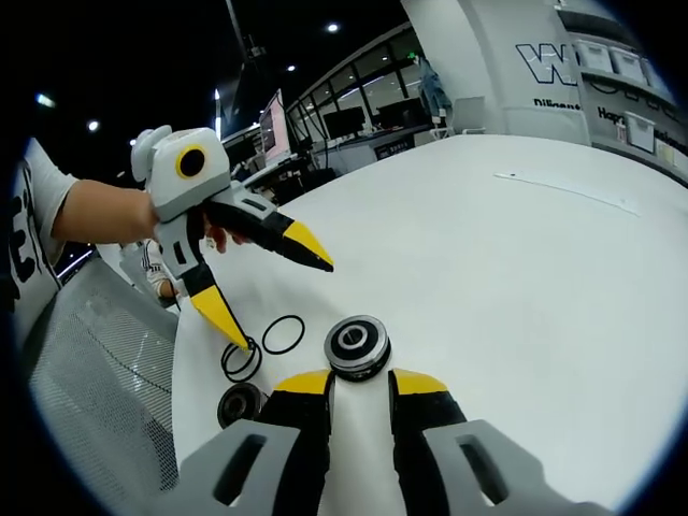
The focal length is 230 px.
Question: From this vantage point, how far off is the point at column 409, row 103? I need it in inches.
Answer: It's 80.8in away.

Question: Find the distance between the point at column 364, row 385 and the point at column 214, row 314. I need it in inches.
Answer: Roughly 4.1in.

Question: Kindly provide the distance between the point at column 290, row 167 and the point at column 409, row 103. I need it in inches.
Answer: Straight line: 86.3in.

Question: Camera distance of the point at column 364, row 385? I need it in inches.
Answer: 5.0in, roughly.

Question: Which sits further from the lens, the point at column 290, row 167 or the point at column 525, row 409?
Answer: The point at column 290, row 167 sits farther back.

